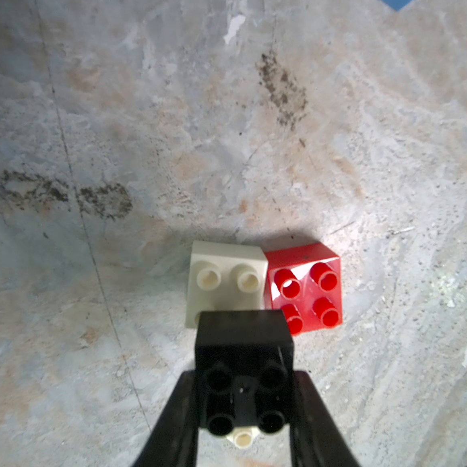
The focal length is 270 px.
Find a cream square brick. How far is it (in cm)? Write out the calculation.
Pixel: (224, 276)
Edge pixels: (188, 283), (264, 291)
Apparent size = sqrt((264 - 188)**2 + (291 - 283)**2) = 76 px
Actual size ~ 3.1 cm
Distance = focal length * actual size / apparent size = 270 * 3.1 / 76 = 11.0 cm
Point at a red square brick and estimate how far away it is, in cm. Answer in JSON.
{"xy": [305, 289], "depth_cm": 11.7}
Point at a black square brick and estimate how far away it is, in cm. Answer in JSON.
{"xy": [242, 352], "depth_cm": 8.4}
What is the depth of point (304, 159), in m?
0.122
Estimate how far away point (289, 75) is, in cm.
11.4
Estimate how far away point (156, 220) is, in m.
0.122
